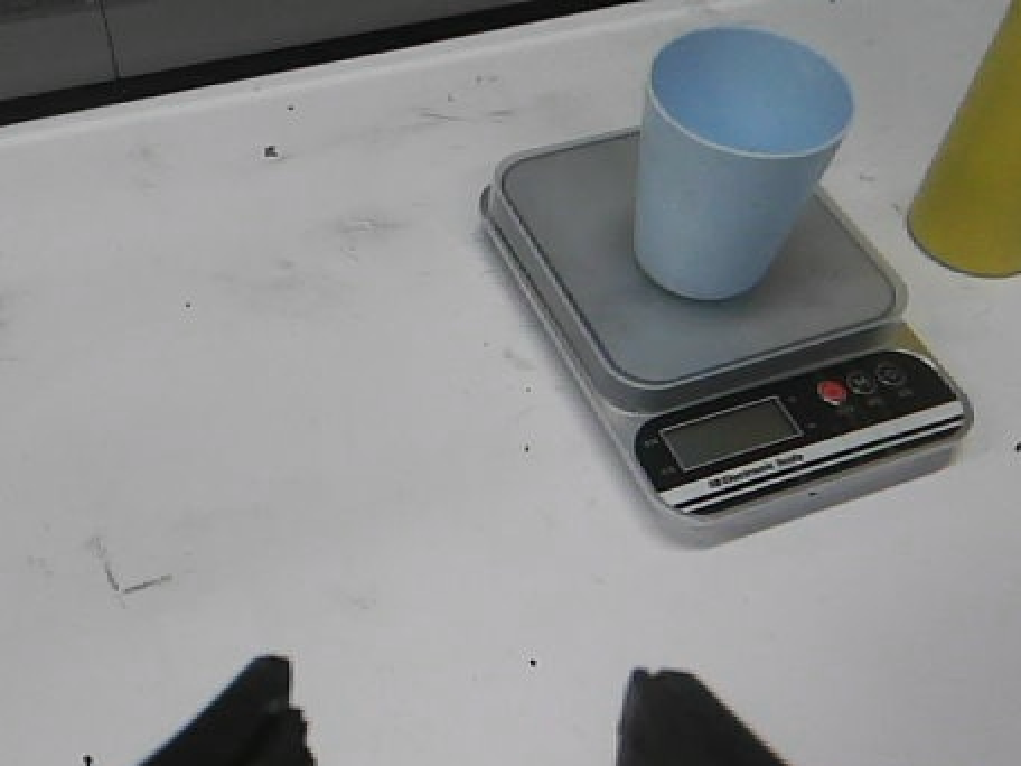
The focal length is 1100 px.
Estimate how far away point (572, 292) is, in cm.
44.9
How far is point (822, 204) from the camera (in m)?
0.49
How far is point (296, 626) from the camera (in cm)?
39.4
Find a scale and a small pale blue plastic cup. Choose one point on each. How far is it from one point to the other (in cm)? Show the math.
Scale: at (769, 404), depth ≈ 44.1 cm
Small pale blue plastic cup: at (744, 110), depth ≈ 43.5 cm
Offset in the image plane ≈ 11.6 cm
Depth offset = 44.1 - 43.5 = 0.6 cm
Distance = √(offset in the image plane² + depth offset²) = √(11.6² + 0.6²) = 11.6 cm
